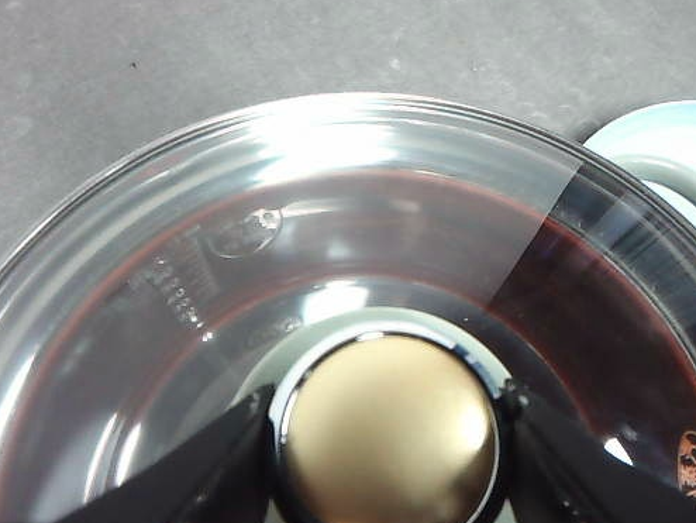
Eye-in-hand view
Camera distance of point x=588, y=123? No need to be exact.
Maybe 0.37 m.

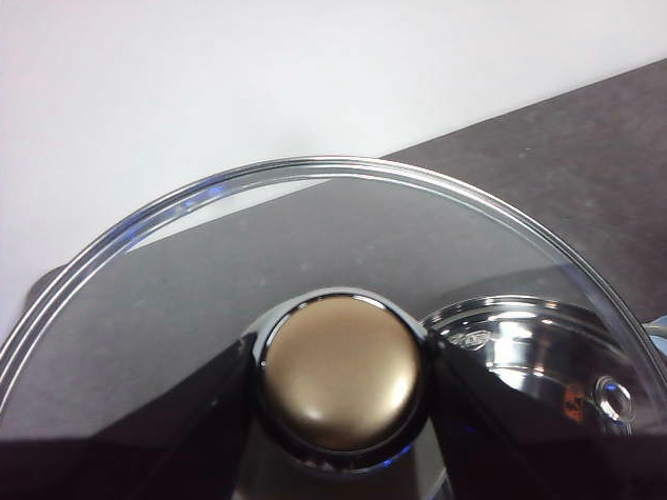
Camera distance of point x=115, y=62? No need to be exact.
Maybe 0.61 m.

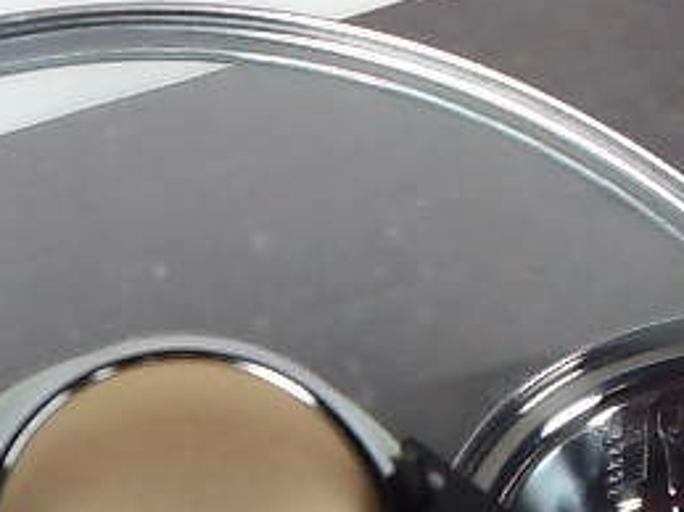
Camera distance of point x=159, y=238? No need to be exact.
Maybe 0.76 m.

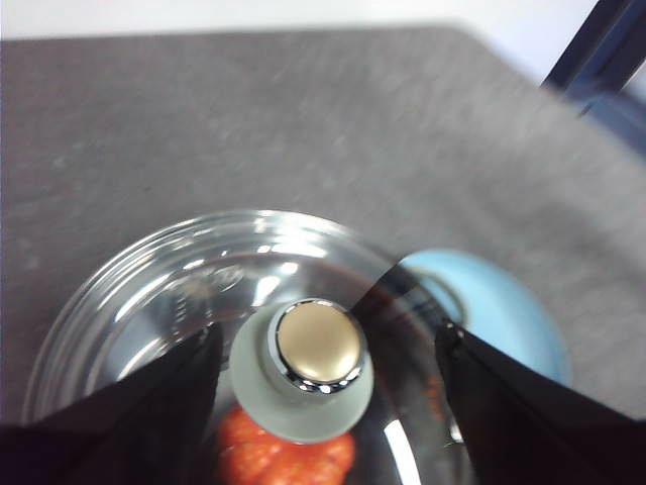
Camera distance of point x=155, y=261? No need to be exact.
Maybe 0.28 m.

